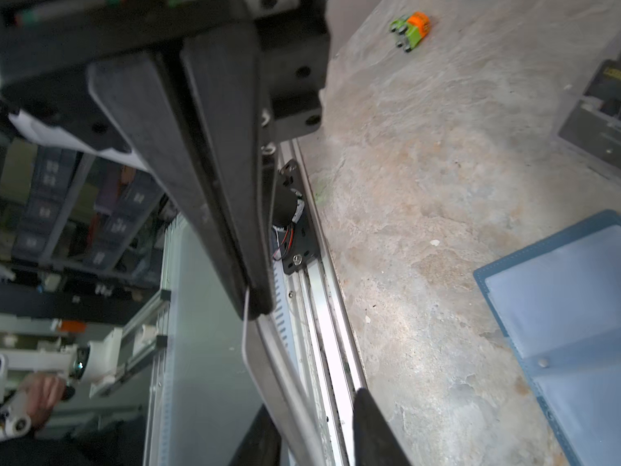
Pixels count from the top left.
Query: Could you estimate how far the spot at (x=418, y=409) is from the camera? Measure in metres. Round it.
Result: 0.25 metres.
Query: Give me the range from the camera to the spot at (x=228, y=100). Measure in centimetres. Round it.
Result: Its depth is about 8 centimetres.
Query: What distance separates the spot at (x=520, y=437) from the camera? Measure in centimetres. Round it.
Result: It's roughly 20 centimetres from the lens.
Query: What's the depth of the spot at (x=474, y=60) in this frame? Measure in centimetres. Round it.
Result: That's 33 centimetres.
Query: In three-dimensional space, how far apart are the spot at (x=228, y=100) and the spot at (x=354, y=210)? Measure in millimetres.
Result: The distance is about 320 millimetres.
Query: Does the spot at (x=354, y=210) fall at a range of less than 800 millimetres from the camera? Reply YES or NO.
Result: YES
